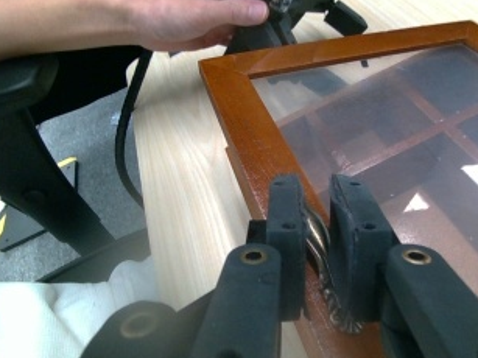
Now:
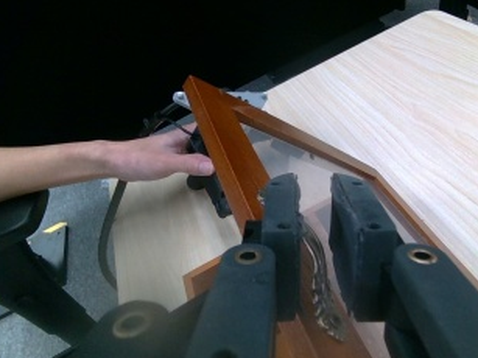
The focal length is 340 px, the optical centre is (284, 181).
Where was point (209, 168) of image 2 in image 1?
[261, 14]
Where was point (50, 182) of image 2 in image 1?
[59, 39]
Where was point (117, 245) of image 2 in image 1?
[138, 132]
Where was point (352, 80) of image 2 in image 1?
out of view
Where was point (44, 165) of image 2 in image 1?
[51, 12]
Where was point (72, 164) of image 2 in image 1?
[86, 13]
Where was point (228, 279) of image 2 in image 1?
on the gripper
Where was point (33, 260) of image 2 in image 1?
[41, 147]
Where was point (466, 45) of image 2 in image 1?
out of view
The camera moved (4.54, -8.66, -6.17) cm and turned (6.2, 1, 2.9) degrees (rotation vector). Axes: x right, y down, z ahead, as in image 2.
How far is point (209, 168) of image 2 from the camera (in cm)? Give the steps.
Match in image 1: (261, 14)
Lens distortion: small
Without the rotation = (261, 14) rotated by (-6.2, -1, -2.9) degrees = (249, 59)
Parallax in y = 59 - 168 = -109 px
Pixels from centre = 59 - 181 = -122 px
Depth = (focal length * move down - pixels from centre * move ahead) / parallax = (340 * (-8.66) - (-122) * (-6.17)) / (-109) = (-2944.4 - 752.74) / (-109) = -3697.14 / (-109) = 33.9 cm
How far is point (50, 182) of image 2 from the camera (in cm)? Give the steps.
Match in image 1: (59, 39)
Lens distortion: small
Without the rotation = (59, 39) rotated by (-6.2, -1, -2.9) degrees = (53, 90)
Parallax in y = 90 - 182 = -92 px
Pixels from centre = 90 - 181 = -91 px
Depth = (focal length * move down - pixels from centre * move ahead) / parallax = (340 * (-8.66) - (-91) * (-6.17)) / (-92) = (-2944.4 - 561.47) / (-92) = -3505.87 / (-92) = 38.1 cm
